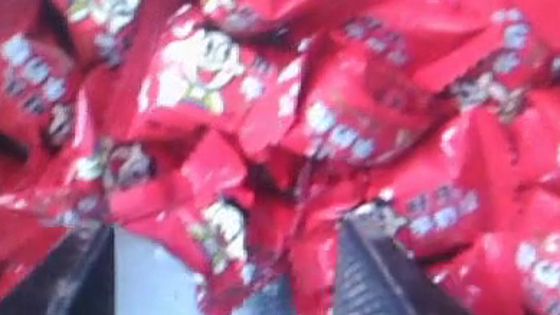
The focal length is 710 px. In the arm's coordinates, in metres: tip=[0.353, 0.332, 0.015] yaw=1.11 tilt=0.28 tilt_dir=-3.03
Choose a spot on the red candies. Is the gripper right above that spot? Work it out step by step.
Red candies: at (202, 56)
Going straight down, the gripper lands at: (230, 260)
Gap right in the image ≈ -0.007 m
Gap up in the image ≈ 0.034 m
Image right, in the arm's axes = (cos(yaw), sin(yaw)) = (cos(1.11), sin(1.11)) = (0.445, 0.896)
Image up, in the arm's axes = (-sin(yaw), cos(yaw)) = (-0.896, 0.445)
Move = gap right × image right + gap up × image up = -0.007 × (0.445, 0.896) + 0.034 × (-0.896, 0.445) = (-0.034, 0.009) m
New position = tip + move = (0.353, 0.332) + (-0.034, 0.009) = (0.319, 0.341) m
Distance to move = √((-0.034)² + 0.009²) = 0.035 m
Lined up (within 0.02 m)? 0.035 ≥ 0.02, so no
